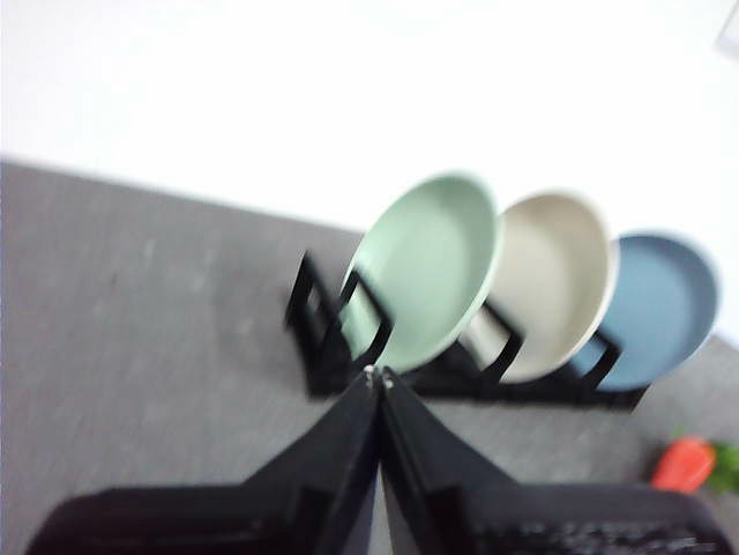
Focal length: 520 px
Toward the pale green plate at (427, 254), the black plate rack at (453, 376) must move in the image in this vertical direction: up.
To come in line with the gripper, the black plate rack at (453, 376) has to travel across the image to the left.
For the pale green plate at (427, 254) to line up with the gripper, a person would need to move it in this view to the left.
